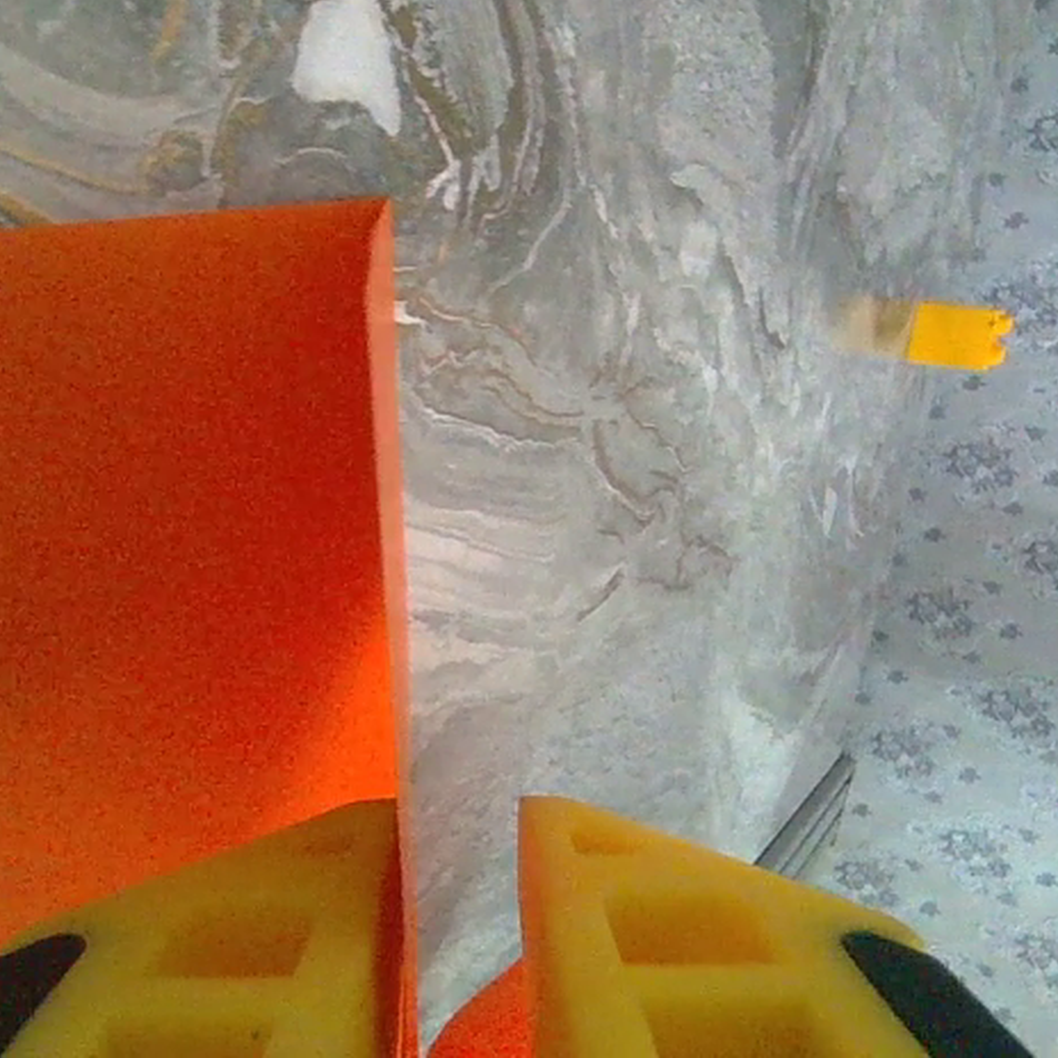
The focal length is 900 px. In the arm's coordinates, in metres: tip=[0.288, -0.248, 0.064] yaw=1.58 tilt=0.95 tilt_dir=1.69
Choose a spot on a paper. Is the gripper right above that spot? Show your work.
Paper: pixel (51, 605)
Going straight down, the gripper lands at: (179, 708)
Gap right in the image ≈ -0.015 m
Gap up in the image ≈ 0.020 m
Image right, in the arm's axes = (cos(yaw), sin(yaw)) = (cos(1.58), sin(1.58)) = (-0.009, 1.000)
Image up, in the arm's axes = (-sin(yaw), cos(yaw)) = (-1.000, -0.009)
Move = gap right * image right + gap up * image up = -0.015 * (-0.009, 1.000) + 0.020 * (-1.000, -0.009) = (-0.020, -0.015) m
Goal = tip + move = (0.288, -0.248) + (-0.020, -0.015) = (0.268, -0.263) m
Distance to move = sqrt((-0.020)^2 + (-0.015)^2) = 0.025 m
Lined up (within 0.02 m)? 0.025 >= 0.02, so no
